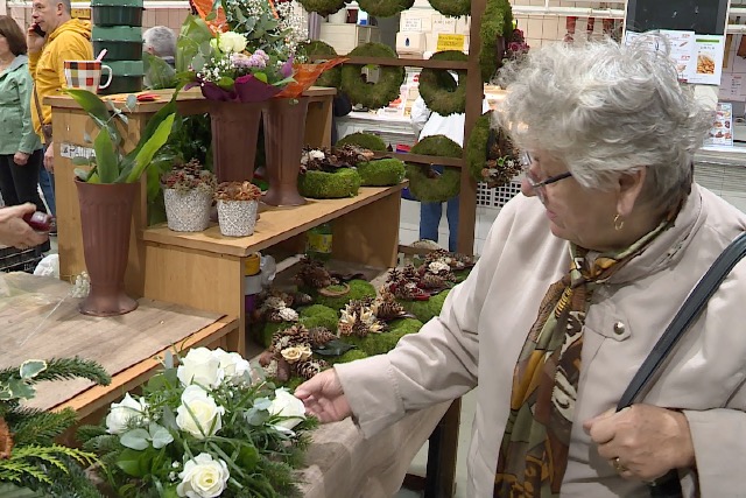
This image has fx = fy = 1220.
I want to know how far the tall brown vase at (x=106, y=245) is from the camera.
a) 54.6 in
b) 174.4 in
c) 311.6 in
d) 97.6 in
d) 97.6 in
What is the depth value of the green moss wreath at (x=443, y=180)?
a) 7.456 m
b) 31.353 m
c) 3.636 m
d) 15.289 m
c) 3.636 m
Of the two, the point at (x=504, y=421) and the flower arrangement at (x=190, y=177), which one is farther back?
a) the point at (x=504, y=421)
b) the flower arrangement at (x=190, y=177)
b) the flower arrangement at (x=190, y=177)
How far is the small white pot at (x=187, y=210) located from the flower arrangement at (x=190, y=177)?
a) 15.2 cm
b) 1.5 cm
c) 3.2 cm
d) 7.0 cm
d) 7.0 cm
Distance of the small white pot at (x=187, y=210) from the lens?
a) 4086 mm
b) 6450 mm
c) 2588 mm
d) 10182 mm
c) 2588 mm
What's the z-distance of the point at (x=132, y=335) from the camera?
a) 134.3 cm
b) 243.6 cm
b) 243.6 cm
